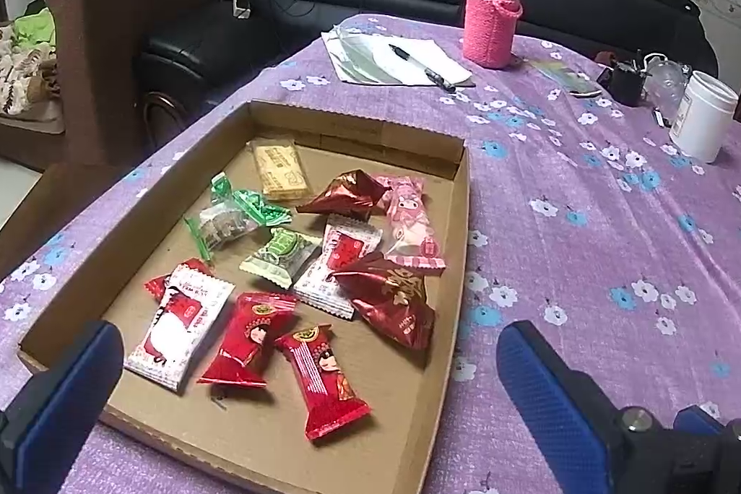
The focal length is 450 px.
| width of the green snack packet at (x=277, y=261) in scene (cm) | 2.8 |
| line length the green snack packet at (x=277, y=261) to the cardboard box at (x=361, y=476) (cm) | 13.4 |
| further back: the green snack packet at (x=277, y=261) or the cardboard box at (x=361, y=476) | green snack packet |
